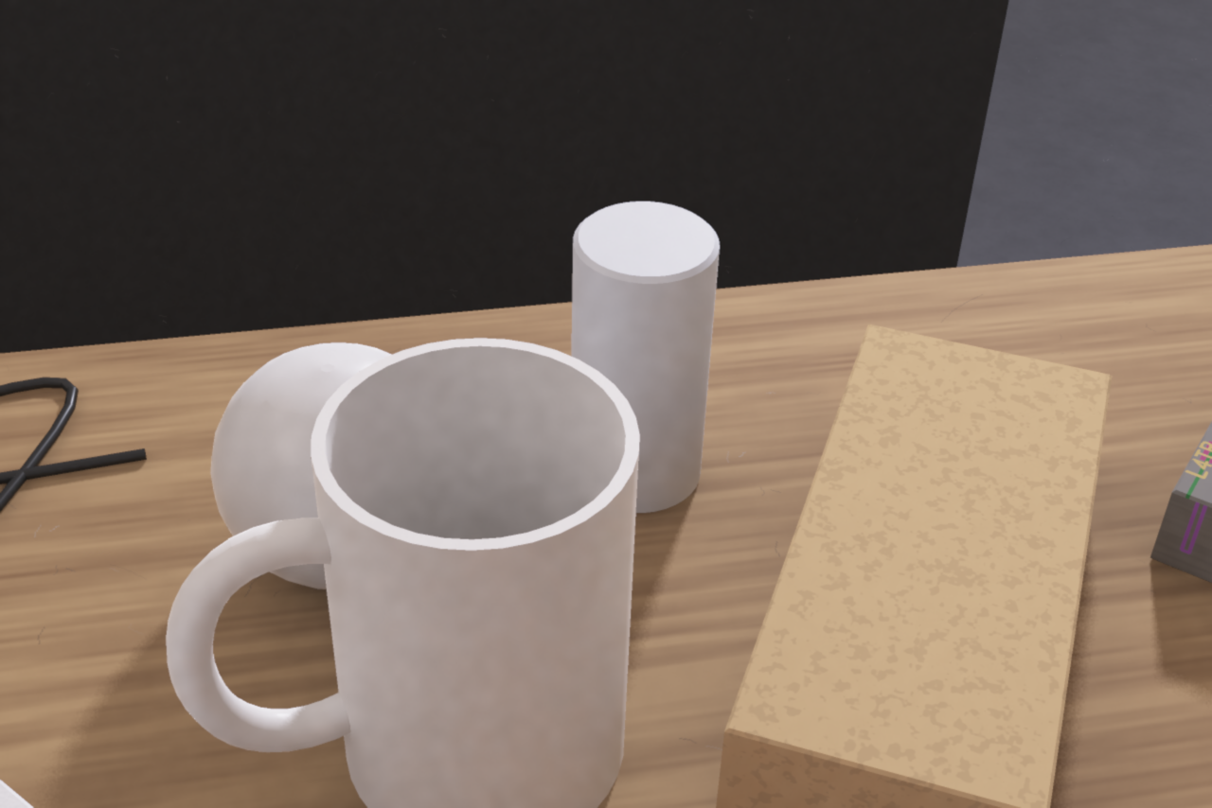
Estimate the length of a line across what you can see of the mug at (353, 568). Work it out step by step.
Real span ≈ 9.2 cm
Opposite edges: (201, 561), (631, 583)
Span in the image = √((631 - 201)² + (583 - 561)²) = 431 px
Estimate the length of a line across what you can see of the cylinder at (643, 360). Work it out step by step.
Real span ≈ 9.1 cm
Opposite edges: (641, 512), (647, 202)
Span in the image = √((647 - 641)² + (512 - 202)²) = 310 px
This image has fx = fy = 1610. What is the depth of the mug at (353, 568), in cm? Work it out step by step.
Distance from the camera = focal length · real span / span in the image = 1610 · 9.2 / 431 = 34.4 cm
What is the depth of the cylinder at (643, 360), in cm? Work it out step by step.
Distance from the camera = focal length · real span / span in the image = 1610 · 9.1 / 310 = 47.3 cm
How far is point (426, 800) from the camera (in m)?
0.371
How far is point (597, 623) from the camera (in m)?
0.349
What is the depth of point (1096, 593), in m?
0.454
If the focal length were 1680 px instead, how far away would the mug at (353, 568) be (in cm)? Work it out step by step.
Distance from the camera = focal length · real span / span in the image = 1680 · 9.2 / 431 = 35.9 cm
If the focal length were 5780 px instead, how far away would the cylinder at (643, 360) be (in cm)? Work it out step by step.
Distance from the camera = focal length · real span / span in the image = 5780 · 9.1 / 310 = 169.7 cm
